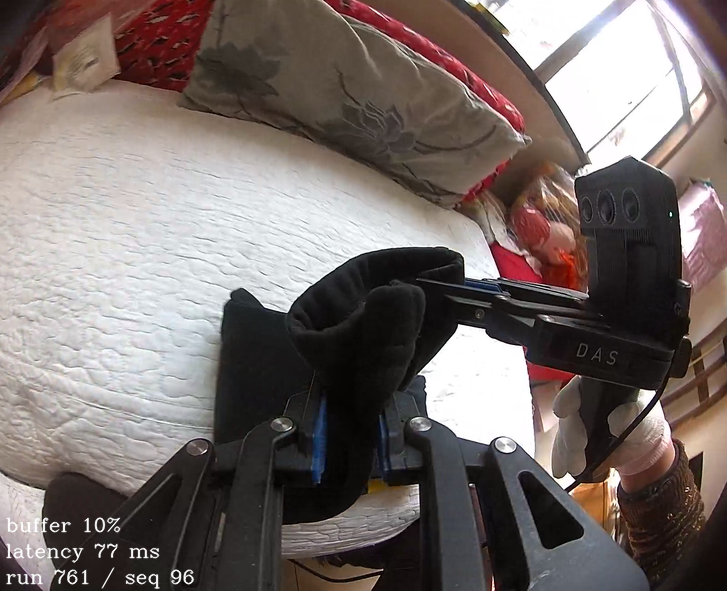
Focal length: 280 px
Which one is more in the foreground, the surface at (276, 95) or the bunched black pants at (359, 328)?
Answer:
The bunched black pants at (359, 328).
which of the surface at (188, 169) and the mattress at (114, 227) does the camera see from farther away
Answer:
The surface at (188, 169).
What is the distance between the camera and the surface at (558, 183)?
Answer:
About 804 mm.
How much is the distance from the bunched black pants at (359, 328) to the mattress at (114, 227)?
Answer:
About 256 mm.
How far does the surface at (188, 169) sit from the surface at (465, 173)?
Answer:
About 517 mm.
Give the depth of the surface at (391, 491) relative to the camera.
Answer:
About 235 mm.
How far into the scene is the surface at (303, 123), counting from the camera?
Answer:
About 435 mm.
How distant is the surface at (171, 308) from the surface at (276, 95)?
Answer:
About 396 mm.
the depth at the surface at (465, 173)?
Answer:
About 518 mm.
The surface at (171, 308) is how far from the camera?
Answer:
About 196 mm.
